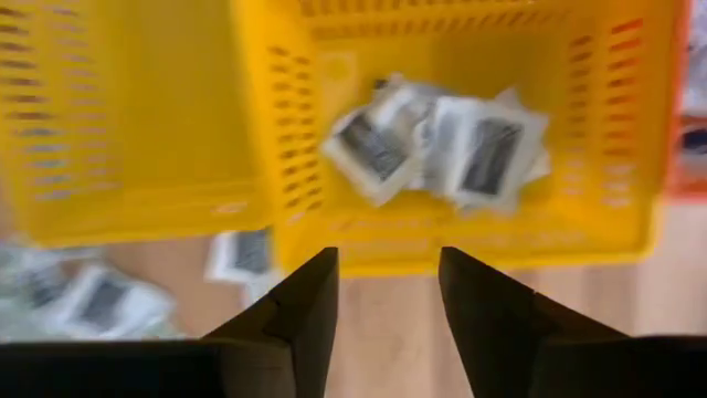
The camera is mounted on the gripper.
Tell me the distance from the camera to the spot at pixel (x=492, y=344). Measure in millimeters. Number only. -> 74
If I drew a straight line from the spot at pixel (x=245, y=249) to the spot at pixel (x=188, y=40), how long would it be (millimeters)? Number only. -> 114
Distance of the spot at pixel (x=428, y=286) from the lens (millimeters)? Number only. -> 207
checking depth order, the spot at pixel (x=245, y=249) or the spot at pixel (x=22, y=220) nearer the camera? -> spot at pixel (x=22, y=220)
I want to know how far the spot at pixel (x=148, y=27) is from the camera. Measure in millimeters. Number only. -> 181
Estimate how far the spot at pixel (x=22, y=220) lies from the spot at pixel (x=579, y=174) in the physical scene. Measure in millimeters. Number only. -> 252
